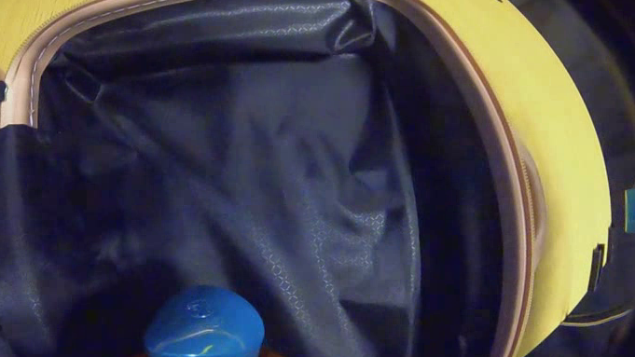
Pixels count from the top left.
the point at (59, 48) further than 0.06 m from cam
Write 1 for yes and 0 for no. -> 1
